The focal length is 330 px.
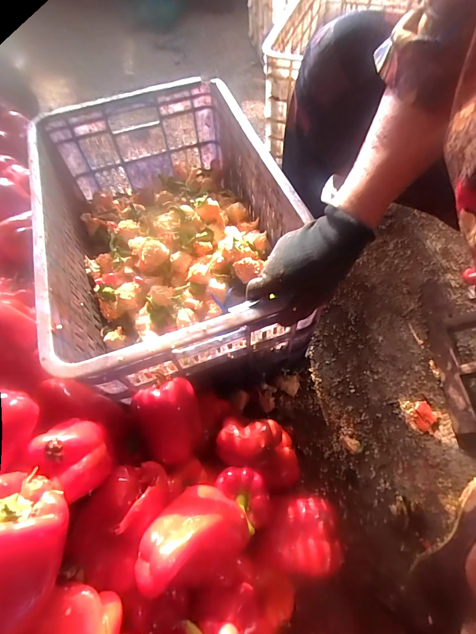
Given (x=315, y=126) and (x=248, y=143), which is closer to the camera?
(x=315, y=126)

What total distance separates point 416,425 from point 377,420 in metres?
0.07

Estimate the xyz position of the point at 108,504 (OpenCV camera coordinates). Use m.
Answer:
(-0.132, 0.191, 0.331)

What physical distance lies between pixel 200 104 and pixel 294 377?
57.8 cm

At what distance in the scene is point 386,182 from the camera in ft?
1.00

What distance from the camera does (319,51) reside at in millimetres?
340

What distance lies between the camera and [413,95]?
10.91 inches

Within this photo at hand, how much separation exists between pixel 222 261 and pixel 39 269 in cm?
25.5

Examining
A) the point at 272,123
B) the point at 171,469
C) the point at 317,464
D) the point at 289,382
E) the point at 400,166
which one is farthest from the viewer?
the point at 272,123

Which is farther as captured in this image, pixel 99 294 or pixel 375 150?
pixel 99 294

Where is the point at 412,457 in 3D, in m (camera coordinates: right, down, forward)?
(0.286, 0.231, 0.534)

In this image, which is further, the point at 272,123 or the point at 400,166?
the point at 272,123

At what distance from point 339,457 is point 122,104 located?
75.1 cm

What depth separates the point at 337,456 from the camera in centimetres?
53.6

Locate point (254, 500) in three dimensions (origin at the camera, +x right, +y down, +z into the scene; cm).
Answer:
(2.0, 22.7, 40.2)

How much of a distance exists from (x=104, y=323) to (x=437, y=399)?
0.59 meters

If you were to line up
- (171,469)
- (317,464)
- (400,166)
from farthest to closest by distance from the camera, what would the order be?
(317,464) → (171,469) → (400,166)

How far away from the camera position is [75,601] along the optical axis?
0.893 ft

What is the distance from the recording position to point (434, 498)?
50.5cm

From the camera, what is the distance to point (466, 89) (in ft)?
0.74

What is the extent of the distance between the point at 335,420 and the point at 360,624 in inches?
10.42

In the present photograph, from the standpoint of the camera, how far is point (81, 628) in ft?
0.85

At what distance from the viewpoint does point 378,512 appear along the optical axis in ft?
1.62
